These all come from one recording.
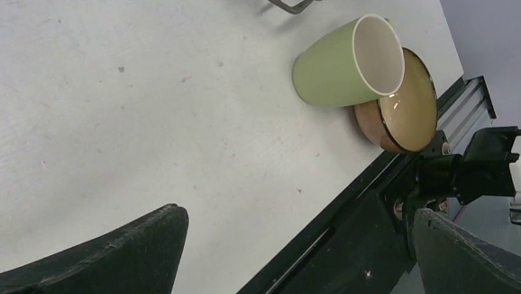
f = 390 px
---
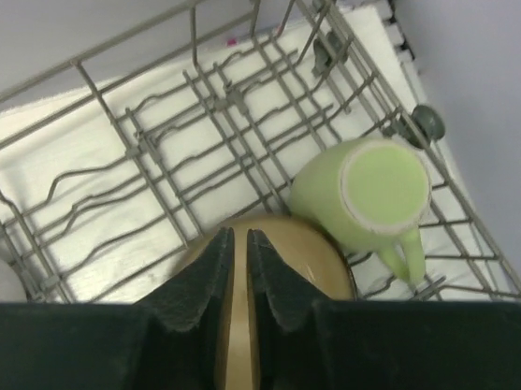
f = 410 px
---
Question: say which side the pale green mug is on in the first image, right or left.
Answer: Right.

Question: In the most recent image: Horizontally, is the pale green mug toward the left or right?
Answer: Right.

